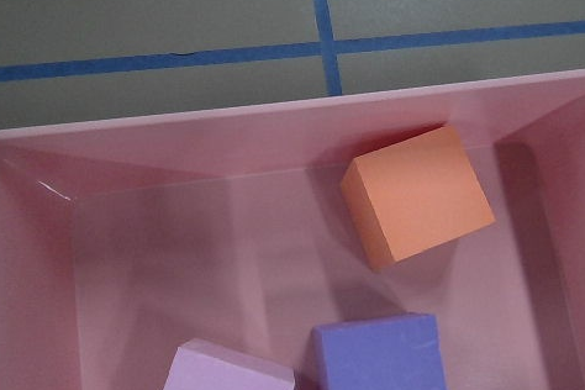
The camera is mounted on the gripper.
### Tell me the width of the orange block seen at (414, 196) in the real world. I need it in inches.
About 3.1 inches across.

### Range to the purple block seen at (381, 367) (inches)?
About 11.6 inches.

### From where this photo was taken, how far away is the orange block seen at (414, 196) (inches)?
12.5 inches from the camera.

